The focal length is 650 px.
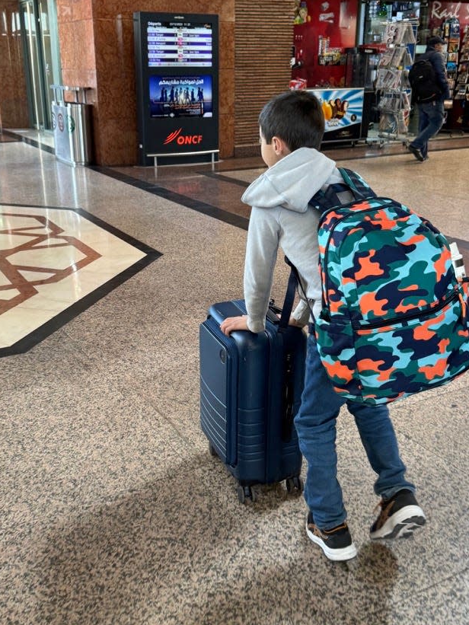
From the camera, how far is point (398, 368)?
1562 millimetres

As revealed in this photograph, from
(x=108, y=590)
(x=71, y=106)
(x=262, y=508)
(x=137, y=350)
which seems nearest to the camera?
(x=108, y=590)

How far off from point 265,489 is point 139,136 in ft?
24.9

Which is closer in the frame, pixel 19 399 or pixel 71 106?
pixel 19 399

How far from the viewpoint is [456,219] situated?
6.01m

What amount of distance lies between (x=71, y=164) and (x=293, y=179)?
8.16 meters

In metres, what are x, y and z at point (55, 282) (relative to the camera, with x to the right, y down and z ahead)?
(-1.18, -0.20, 4.27)

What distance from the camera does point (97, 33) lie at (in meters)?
8.52

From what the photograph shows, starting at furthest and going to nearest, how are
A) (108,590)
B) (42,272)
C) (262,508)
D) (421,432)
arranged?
(42,272)
(421,432)
(262,508)
(108,590)

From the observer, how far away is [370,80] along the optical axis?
11703 millimetres

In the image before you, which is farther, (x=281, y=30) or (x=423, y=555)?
(x=281, y=30)

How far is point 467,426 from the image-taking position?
2.64 m

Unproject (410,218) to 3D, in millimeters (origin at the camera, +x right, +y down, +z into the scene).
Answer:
(416, -221, 1554)

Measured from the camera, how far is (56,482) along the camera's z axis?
2246mm

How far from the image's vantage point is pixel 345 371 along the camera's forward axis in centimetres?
157

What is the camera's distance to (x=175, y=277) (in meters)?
4.35

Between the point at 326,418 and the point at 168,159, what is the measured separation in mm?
7938

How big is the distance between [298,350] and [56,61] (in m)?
12.0

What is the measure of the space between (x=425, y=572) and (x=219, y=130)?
8.54m

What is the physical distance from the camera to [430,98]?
9.07 metres

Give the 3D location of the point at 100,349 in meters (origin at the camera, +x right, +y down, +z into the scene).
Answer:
(-0.68, 0.19, 3.29)

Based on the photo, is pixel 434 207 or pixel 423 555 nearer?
pixel 423 555

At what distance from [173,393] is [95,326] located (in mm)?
895
